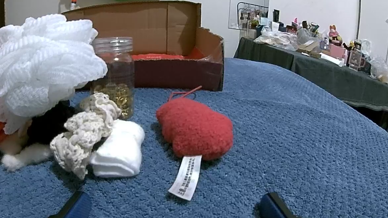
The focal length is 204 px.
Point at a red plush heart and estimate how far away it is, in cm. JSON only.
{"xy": [196, 126], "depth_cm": 12.9}
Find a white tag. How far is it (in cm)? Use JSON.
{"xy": [186, 177], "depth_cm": 11.9}
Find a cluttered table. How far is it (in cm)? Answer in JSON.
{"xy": [323, 61], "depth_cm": 71.0}
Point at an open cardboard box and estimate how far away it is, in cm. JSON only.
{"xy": [174, 61], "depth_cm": 23.1}
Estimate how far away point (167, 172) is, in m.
0.13
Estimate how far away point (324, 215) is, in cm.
9.0
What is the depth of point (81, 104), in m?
0.14
